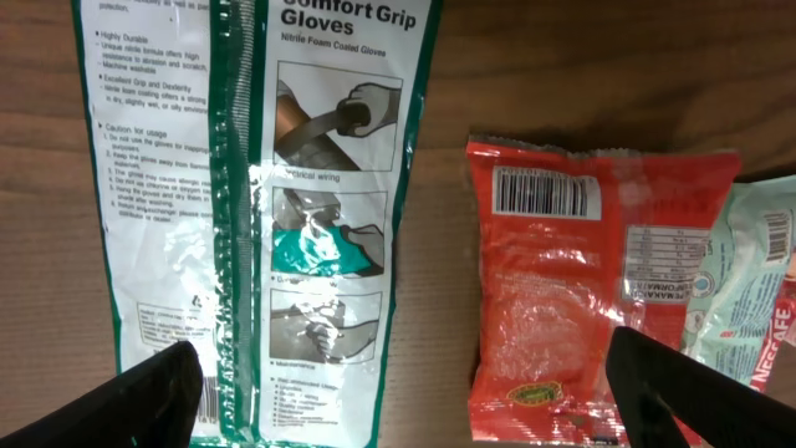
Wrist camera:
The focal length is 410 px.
the move, not forward, that aims the claw at the green glove packet seen at (260, 187)? Reply in plain English.
Answer:
54mm to the left and 17mm up in the gripper's frame.
Along the direction of approach, how far does the red snack packet seen at (561, 310) lie ahead of the tips? Reply in plain English.
Answer:
Something like 75mm.
Still short of the green glove packet seen at (260, 187) after the jaws advance 100mm straight ahead? Return a boolean.
Answer:
false
Looking at the image, does the red snack packet seen at (561, 310) sit to the right of the end effector? Return a boolean.
Answer:
true
